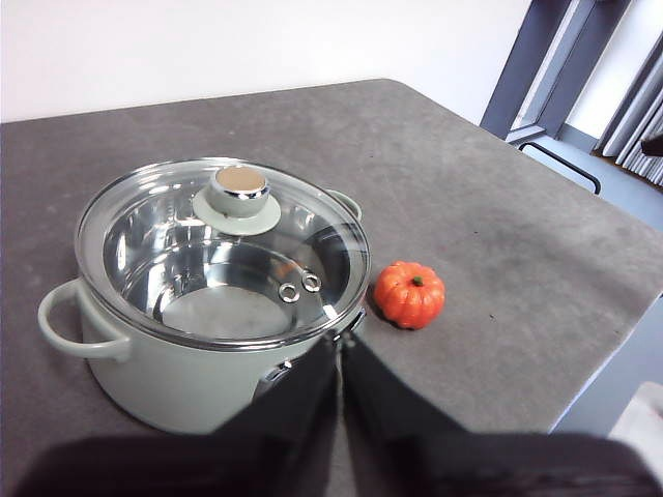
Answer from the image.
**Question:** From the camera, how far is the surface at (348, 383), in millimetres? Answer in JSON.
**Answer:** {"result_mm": 106}

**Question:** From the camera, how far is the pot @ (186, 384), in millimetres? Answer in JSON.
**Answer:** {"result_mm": 339}

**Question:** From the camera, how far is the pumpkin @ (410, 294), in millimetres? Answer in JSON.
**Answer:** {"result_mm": 529}

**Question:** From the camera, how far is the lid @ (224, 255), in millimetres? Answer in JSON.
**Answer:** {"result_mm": 497}

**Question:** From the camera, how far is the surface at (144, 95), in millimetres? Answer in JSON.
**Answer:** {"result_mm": 841}

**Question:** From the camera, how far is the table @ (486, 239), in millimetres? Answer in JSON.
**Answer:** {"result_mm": 729}

